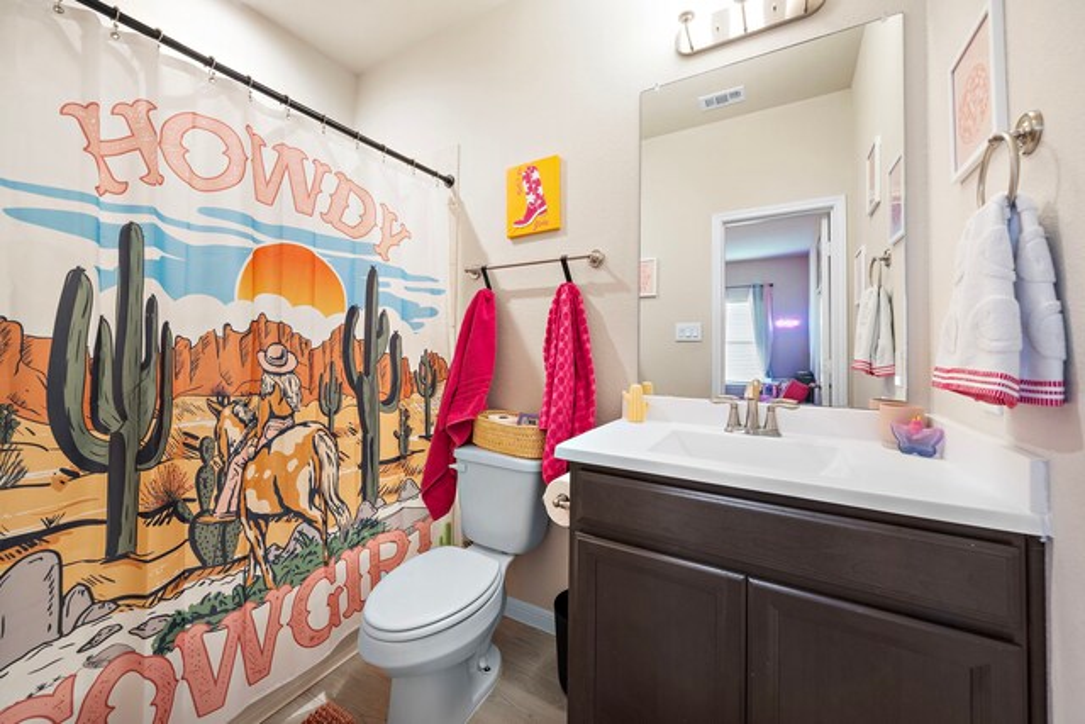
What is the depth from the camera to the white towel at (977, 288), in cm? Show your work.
Edges: (995, 196), (988, 404)
Physical size across the view: about 33.9 cm
Size in the image = sqrt((995 - 988)^2 + (404 - 196)^2) = 208 px
Focal length: about 400 px
Depth = focal length * physical size / size in the image = 400 * 33.9 / 208 = 65.2 cm
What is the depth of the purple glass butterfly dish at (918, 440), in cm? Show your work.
Edges: (892, 434), (944, 443)
Physical size across the view: about 13.1 cm
Size in the image = sqrt((944 - 892)^2 + (443 - 434)^2) = 53 px
Depth = focal length * physical size / size in the image = 400 * 13.1 / 53 = 98.9 cm
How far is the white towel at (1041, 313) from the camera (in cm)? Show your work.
Edges: (1032, 201), (1042, 406)
Physical size across the view: about 32.0 cm
Size in the image = sqrt((1042 - 1032)^2 + (406 - 201)^2) = 205 px
Depth = focal length * physical size / size in the image = 400 * 32.0 / 205 = 62.4 cm
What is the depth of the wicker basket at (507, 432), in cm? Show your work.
Edges: (472, 429), (544, 438)
Physical size across the view: about 27.5 cm
Size in the image = sqrt((544 - 472)^2 + (438 - 429)^2) = 73 px
Depth = focal length * physical size / size in the image = 400 * 27.5 / 73 = 150.7 cm
